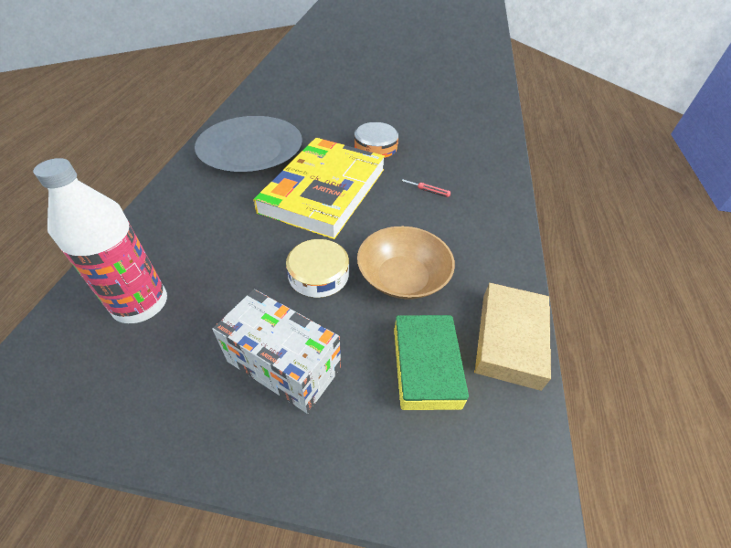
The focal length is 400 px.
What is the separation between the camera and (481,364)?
45.7 centimetres

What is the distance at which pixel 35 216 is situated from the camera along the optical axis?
1818mm

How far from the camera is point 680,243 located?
1833mm

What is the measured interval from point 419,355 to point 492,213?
0.330 meters

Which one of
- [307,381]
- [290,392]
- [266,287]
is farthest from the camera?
[266,287]

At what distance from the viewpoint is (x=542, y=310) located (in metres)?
0.499

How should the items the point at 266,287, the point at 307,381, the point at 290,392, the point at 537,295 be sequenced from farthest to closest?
the point at 266,287 > the point at 537,295 > the point at 290,392 > the point at 307,381

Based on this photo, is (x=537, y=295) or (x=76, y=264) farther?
(x=537, y=295)

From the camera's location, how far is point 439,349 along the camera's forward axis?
18.03 inches

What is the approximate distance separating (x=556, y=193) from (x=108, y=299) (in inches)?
82.34

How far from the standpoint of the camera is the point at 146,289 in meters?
0.486

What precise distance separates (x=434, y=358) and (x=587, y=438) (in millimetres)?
1072

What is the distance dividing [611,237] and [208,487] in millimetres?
1982

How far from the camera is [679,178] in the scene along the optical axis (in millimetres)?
2179

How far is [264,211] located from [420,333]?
0.333 metres

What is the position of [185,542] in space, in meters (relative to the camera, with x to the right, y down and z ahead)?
(-0.461, 0.690, 1.024)

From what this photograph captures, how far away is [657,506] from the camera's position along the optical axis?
1.113 m

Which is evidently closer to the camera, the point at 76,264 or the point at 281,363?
the point at 281,363

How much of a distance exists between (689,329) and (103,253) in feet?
6.156

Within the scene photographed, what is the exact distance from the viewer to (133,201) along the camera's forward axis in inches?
26.10

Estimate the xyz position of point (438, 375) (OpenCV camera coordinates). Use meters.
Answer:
(0.079, 0.111, 0.436)

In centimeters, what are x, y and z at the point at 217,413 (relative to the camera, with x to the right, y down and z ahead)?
(-16.1, 15.1, 43.3)
